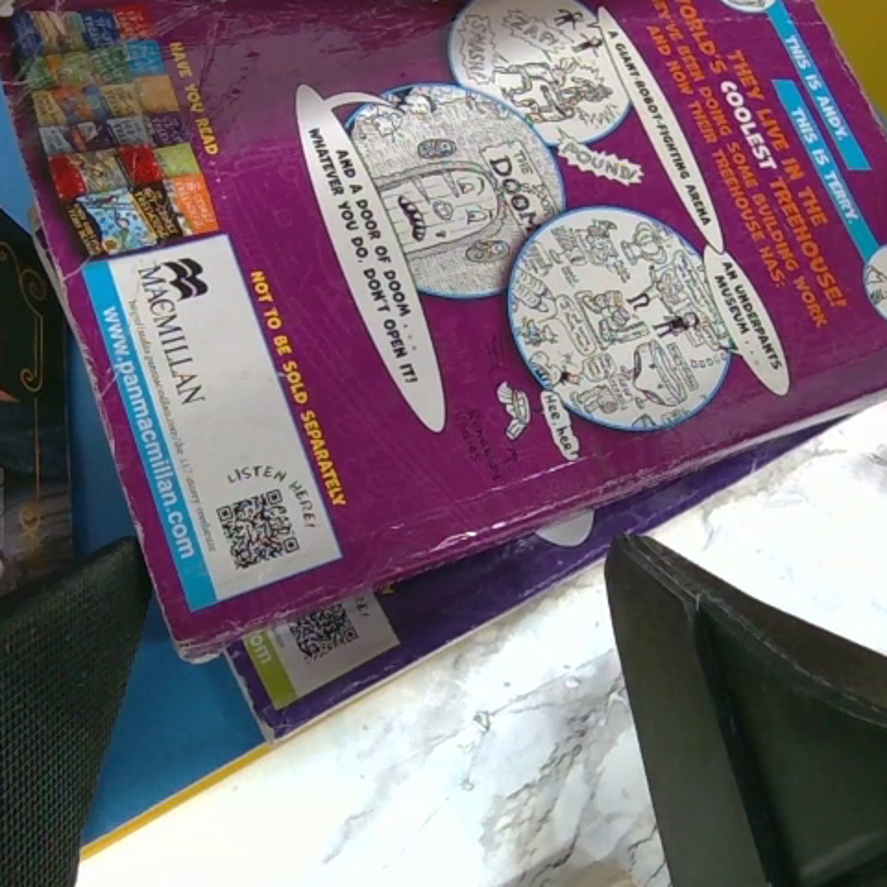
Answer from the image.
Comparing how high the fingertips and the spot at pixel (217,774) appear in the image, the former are higher.
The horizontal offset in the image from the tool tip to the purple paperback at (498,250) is 2.5 cm right.
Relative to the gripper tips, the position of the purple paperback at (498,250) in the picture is higher.
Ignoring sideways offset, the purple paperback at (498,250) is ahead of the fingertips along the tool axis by 5.8 cm.
